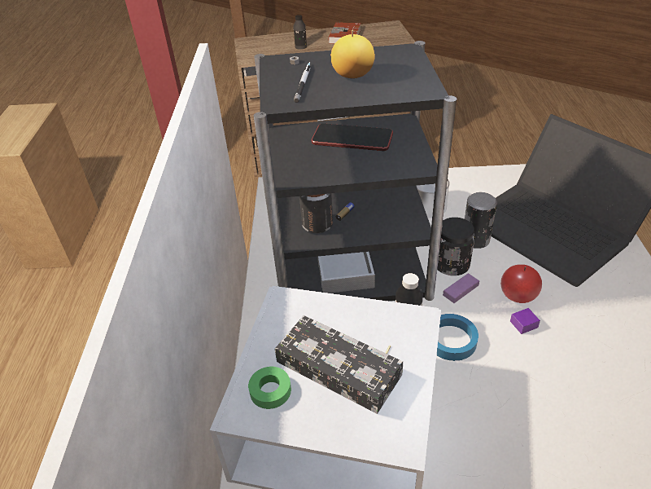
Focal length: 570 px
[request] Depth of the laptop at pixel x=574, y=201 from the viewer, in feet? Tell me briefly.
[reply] 4.6 feet from the camera.
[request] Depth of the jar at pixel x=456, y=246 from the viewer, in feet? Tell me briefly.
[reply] 4.0 feet from the camera.
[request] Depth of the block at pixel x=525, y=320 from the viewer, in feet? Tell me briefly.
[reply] 3.7 feet from the camera.
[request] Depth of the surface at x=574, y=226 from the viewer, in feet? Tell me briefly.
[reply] 4.5 feet from the camera.
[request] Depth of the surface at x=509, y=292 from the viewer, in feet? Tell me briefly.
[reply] 3.9 feet from the camera.
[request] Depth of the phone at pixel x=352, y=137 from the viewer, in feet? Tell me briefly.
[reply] 3.7 feet from the camera.
